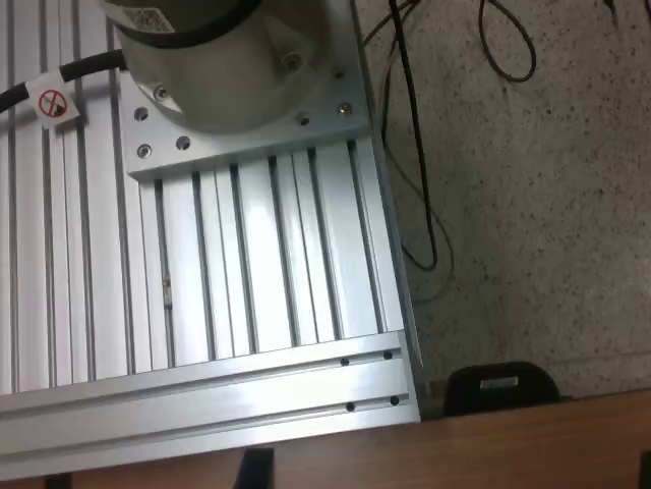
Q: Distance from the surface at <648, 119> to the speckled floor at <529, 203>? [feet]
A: I'd say 0.9 feet.
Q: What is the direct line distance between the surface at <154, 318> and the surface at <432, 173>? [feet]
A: Around 2.9 feet.
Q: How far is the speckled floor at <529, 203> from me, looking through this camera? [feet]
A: Around 4.0 feet.
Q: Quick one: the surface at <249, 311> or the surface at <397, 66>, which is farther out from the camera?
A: It's the surface at <397, 66>.
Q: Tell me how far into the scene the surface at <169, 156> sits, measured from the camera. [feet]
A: 1.5 feet from the camera.
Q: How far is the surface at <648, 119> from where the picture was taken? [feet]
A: The camera is 4.0 feet from the surface at <648, 119>.
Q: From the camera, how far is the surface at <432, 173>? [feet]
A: Depth: 4.1 feet.
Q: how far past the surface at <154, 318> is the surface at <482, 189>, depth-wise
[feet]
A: That's about 2.5 feet.
